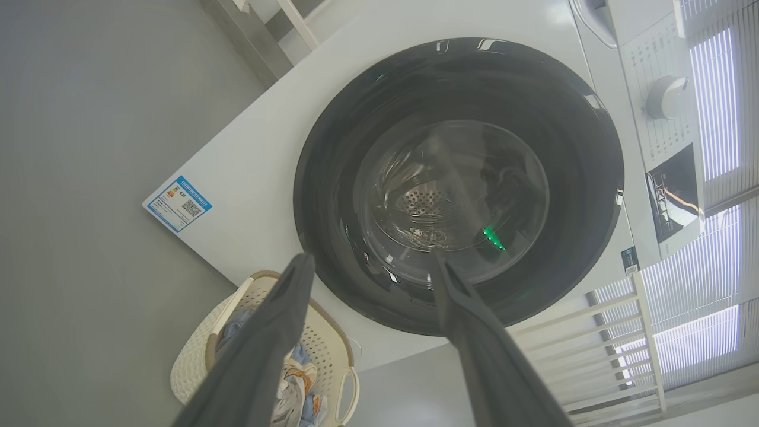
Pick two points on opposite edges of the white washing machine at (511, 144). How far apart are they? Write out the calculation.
Real span ≈ 78.9 cm
Opposite edges: (181, 239), (689, 94)
Span in pixels = sqrt((689 - 181)^2 + (239 - 94)^2) = 528 px
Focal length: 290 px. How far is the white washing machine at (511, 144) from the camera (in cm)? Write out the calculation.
Distance = focal length * real span / span in pixels = 290 * 78.9 / 528 = 43.3 cm
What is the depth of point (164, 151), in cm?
60.2
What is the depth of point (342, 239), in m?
0.460
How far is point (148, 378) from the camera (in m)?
0.399
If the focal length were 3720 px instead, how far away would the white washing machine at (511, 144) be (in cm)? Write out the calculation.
Distance = focal length * real span / span in pixels = 3720 * 78.9 / 528 = 555.9 cm
